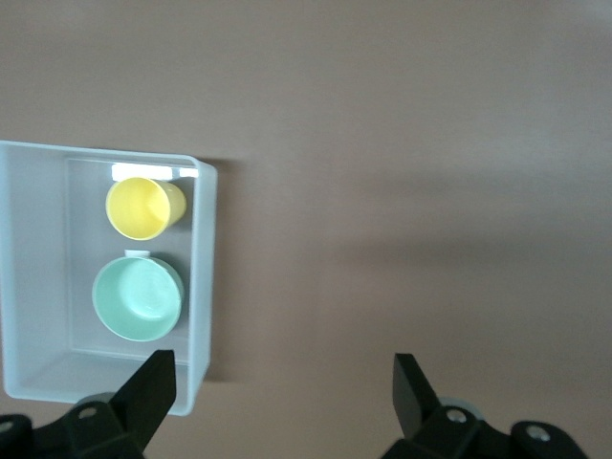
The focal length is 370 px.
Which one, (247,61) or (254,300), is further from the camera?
(254,300)

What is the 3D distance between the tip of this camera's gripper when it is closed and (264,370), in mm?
420

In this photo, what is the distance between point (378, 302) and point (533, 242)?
0.749ft

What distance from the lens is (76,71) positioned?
1.640ft

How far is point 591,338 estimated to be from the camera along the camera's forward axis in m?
0.524

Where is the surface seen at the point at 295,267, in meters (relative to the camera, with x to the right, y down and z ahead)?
(-0.020, 0.048, 0.528)

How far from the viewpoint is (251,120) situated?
0.500m

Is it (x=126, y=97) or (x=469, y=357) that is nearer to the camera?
(x=126, y=97)

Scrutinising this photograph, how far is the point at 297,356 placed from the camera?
0.549 metres

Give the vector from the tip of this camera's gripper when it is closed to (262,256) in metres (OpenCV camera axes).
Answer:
(-0.056, -0.029, 0.364)

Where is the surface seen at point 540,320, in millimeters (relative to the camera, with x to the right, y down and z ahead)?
(330, 124, 524)

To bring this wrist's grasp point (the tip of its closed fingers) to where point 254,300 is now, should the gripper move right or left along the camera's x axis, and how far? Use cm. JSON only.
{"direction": "left", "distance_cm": 6.8}

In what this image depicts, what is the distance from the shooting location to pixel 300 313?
0.538 meters

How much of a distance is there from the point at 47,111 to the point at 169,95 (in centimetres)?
17.6

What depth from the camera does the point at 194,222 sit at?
0.427m

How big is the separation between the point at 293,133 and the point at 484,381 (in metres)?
0.452

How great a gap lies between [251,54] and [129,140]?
0.673 ft

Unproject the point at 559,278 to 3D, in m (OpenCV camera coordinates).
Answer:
(0.350, 0.063, 0.513)

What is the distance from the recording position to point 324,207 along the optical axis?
51.3 centimetres

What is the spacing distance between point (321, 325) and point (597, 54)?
1.665ft

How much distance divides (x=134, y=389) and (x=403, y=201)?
44.1 cm

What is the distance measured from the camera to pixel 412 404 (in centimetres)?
12.2

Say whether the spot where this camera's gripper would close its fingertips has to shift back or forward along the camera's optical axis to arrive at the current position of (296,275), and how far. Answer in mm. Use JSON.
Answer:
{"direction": "forward", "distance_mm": 366}

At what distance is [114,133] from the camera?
51.1 centimetres
